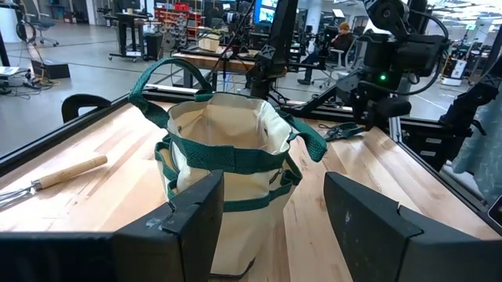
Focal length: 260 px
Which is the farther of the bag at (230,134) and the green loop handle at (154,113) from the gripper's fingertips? bag
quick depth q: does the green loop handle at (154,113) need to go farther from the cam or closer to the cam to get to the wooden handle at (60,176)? farther
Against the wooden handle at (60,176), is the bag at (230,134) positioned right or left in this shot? right
